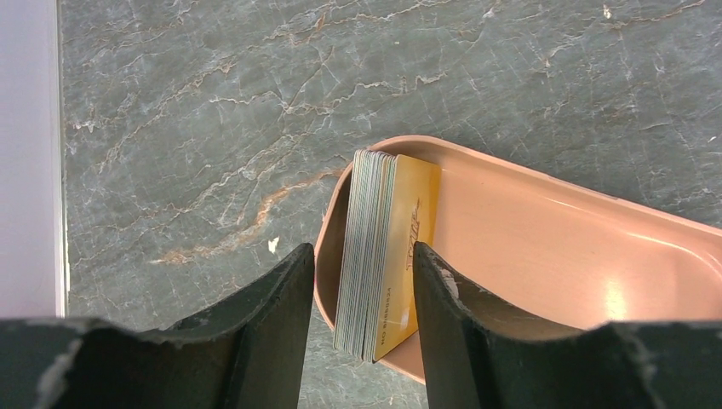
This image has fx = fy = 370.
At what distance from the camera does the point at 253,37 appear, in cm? 23 cm.
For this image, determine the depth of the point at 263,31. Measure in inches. 9 in.
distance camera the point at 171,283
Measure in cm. 25 cm.
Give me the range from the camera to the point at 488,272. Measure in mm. 185 mm.
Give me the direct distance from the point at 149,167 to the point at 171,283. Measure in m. 0.08 m.
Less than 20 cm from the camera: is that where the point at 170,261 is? No.
